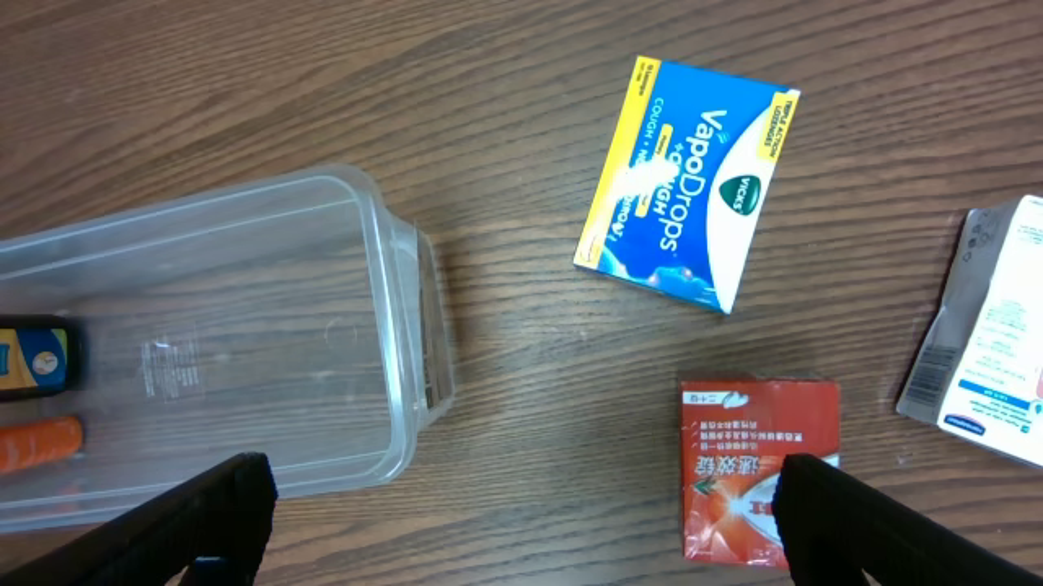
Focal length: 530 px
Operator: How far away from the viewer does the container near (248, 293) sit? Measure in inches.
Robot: 13.2 in.
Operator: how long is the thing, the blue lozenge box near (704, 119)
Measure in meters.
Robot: 0.111 m.
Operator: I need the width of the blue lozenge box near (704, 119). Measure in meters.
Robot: 0.079 m.
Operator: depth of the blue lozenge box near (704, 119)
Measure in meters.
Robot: 0.260 m.
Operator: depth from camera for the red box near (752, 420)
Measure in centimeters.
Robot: 24.9 cm.
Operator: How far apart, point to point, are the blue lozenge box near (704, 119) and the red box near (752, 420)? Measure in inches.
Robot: 5.8 in.
